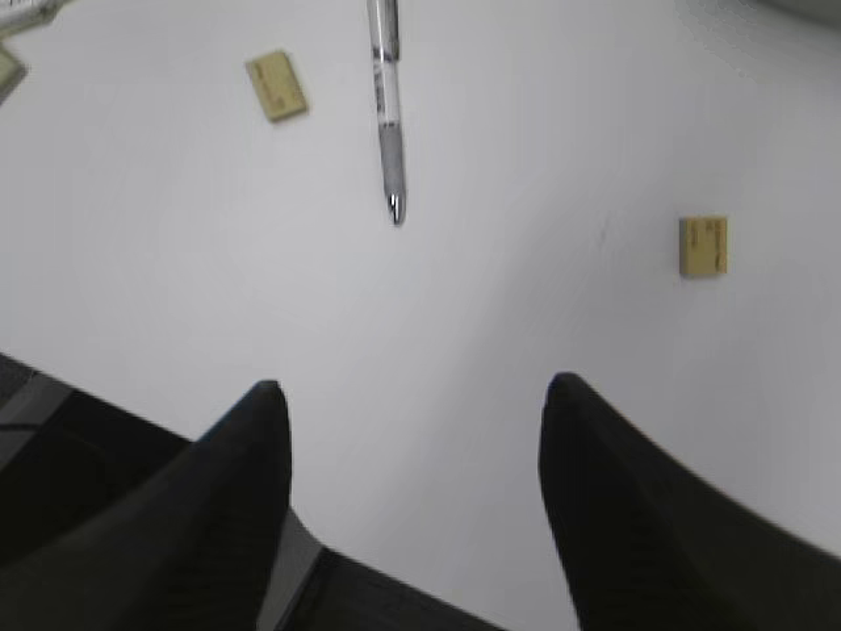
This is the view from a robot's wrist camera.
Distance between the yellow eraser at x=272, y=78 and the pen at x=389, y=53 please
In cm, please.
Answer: That's roughly 6.1 centimeters.
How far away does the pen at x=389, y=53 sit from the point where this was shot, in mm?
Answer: It's about 328 millimeters away.
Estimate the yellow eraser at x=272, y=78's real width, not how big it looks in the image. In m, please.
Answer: The yellow eraser at x=272, y=78: about 0.021 meters.
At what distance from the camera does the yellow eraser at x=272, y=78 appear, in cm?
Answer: Its depth is about 32.8 centimeters.
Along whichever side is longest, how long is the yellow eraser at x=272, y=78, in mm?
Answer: 31 millimeters or so.
